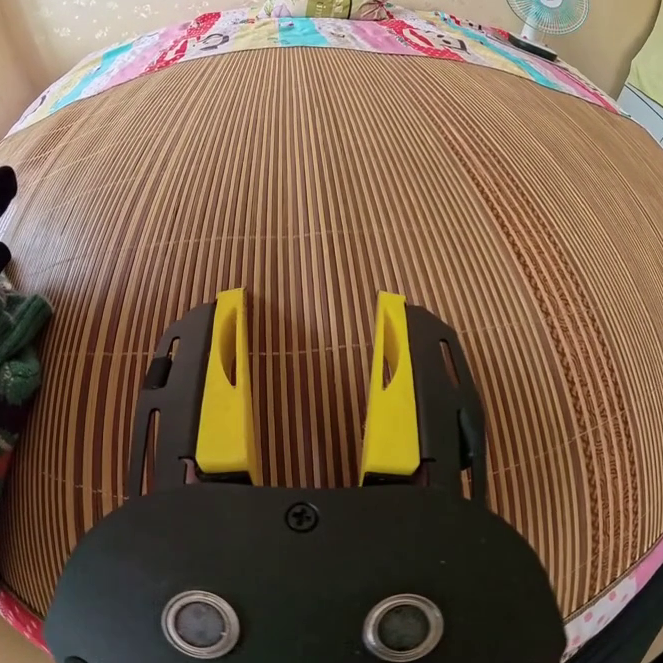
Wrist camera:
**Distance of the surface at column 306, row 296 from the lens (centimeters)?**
Its depth is about 18.1cm.

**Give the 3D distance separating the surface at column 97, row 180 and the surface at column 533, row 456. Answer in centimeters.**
It comes to 48.1cm.

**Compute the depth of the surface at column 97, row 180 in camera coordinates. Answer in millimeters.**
Close to 224mm.

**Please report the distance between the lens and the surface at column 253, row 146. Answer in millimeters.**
I'd estimate 243mm.

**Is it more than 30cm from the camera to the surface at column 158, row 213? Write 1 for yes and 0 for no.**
0

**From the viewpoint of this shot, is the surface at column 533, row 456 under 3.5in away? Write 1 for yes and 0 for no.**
0

